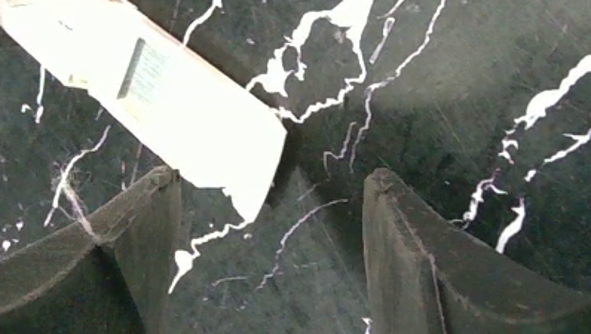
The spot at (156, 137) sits 19.0 cm from the camera.
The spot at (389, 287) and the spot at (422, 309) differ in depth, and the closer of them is the spot at (422, 309).
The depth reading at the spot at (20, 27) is 20.1 cm.
